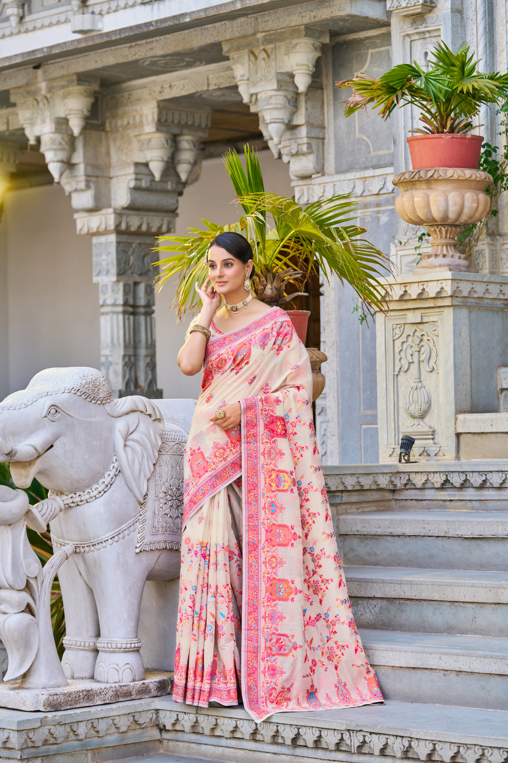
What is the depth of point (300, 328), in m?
7.77
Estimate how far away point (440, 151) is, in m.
9.31
